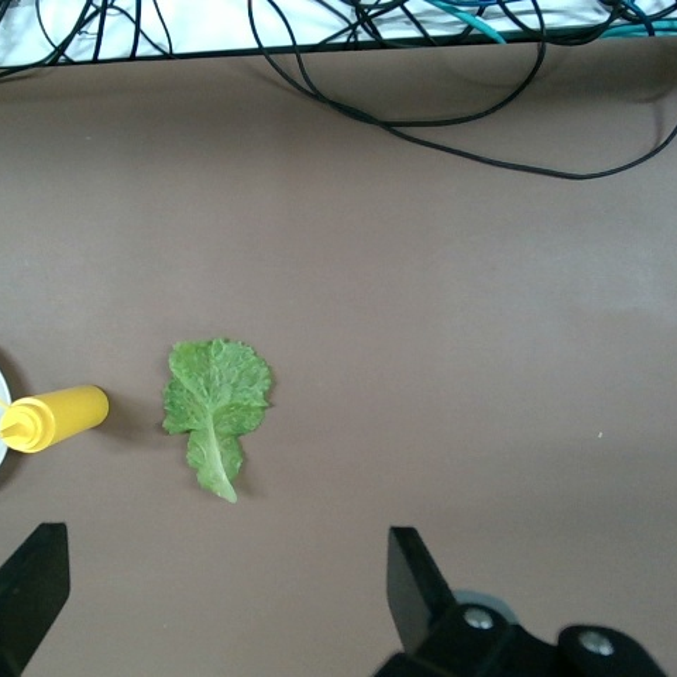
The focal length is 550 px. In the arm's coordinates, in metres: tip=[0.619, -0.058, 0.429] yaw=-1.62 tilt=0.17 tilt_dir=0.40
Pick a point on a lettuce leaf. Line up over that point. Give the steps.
Lettuce leaf: pixel (216, 391)
Going straight down, the gripper lands at: (285, 411)
Gap right in the picture ≈ -0.071 m
Gap up in the picture ≈ 0.023 m
Picture right, in the arm's axes = (cos(yaw), sin(yaw)) = (cos(-1.62), sin(-1.62)) = (-0.049, -0.999)
Picture up, in the arm's axes = (-sin(yaw), cos(yaw)) = (0.999, -0.049)
Move = gap right * picture right + gap up * picture up = -0.071 * (-0.049, -0.999) + 0.023 * (0.999, -0.049) = (0.026, 0.070) m
New position = tip + move = (0.619, -0.058) + (0.026, 0.070) = (0.645, 0.012) m
Distance to move = sqrt(0.026^2 + 0.070^2) = 0.075 m
Lined up already (within 0.02 m)? 0.075 >= 0.02, so no
